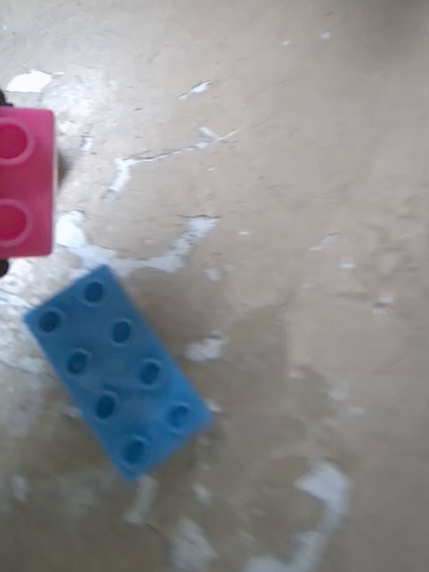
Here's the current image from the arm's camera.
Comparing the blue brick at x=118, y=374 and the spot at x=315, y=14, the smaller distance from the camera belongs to the blue brick at x=118, y=374.
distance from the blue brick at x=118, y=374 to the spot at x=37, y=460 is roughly 4 cm
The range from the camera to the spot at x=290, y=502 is 18 cm.
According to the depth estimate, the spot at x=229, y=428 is 18 cm from the camera.
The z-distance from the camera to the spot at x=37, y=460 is 17 cm.
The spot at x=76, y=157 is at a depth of 17 cm.
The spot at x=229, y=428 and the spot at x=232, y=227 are 8 cm apart.
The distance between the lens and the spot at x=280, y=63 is 18 cm.
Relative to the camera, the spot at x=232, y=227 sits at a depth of 18 cm.
